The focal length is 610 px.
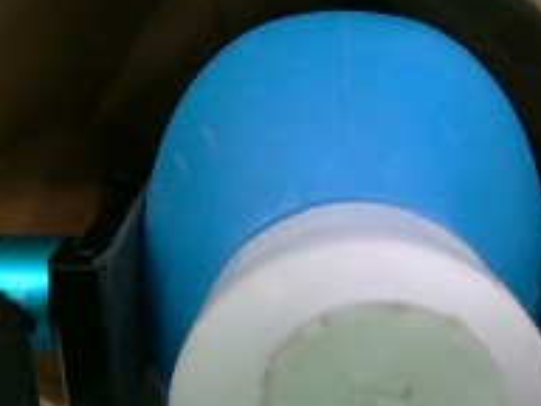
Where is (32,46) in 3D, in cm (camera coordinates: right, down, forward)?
(-5.6, -3.7, 14.4)

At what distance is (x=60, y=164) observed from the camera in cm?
18.7

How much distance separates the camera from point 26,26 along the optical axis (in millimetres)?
135

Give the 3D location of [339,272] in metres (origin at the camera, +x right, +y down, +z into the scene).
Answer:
(0.007, 0.007, 0.062)

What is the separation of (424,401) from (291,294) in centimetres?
1.6

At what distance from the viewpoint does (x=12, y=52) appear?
0.136 metres

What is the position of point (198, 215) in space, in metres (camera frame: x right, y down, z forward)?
(-0.010, 0.002, 0.085)

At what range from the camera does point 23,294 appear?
80mm

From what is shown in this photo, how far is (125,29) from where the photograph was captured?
215 millimetres

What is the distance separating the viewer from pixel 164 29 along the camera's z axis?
0.237 m

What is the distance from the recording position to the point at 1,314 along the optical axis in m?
0.072

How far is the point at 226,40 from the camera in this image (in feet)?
0.779

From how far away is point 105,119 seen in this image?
0.245 meters
